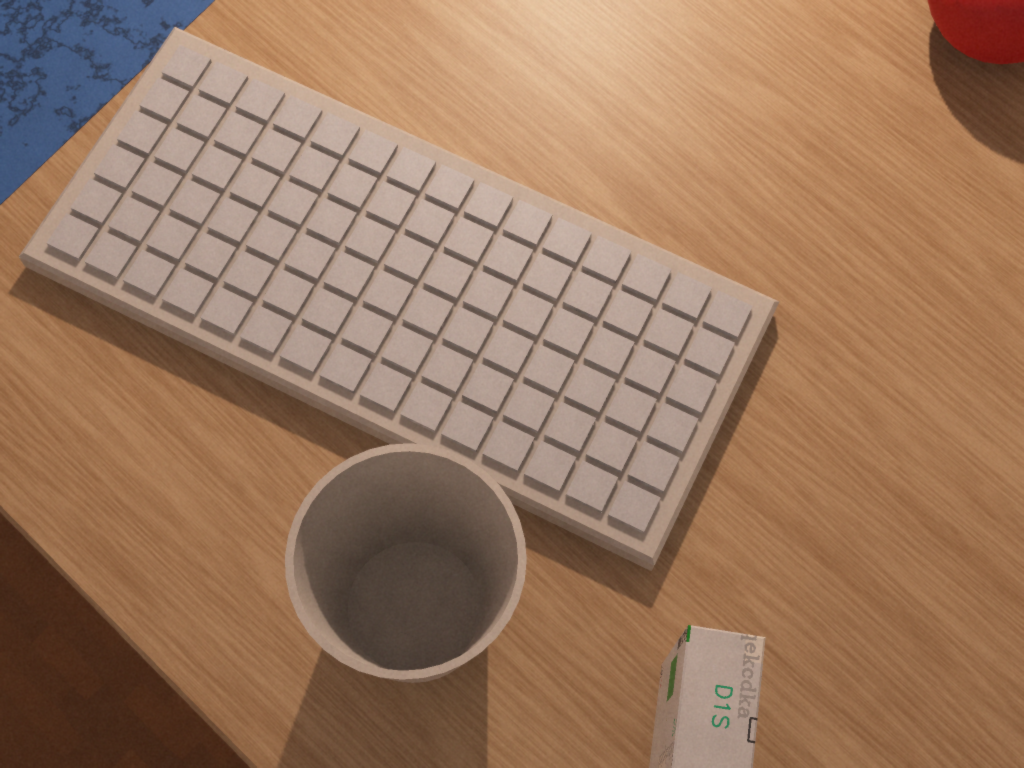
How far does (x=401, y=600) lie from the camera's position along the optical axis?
613mm

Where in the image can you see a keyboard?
[407, 291]

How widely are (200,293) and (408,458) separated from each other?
14.5cm

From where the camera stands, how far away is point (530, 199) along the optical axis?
26.22 inches

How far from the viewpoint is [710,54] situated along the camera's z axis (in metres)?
0.710

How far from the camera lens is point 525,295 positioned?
0.647 m

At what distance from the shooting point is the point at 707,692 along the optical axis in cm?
52.6

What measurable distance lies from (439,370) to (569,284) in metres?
0.069

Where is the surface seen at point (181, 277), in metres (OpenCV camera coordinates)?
(-0.141, -0.045, 0.646)

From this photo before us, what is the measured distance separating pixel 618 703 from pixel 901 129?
0.295 m

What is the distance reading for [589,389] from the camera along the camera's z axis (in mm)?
633

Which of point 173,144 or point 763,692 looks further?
point 173,144

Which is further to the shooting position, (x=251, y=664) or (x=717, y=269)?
(x=717, y=269)

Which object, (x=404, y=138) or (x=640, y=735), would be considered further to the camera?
(x=404, y=138)

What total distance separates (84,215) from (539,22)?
22.8cm

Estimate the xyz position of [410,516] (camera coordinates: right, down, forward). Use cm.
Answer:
(-4.0, 5.2, 59.9)

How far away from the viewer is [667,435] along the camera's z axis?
62.7 centimetres

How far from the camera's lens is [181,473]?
63.3 cm
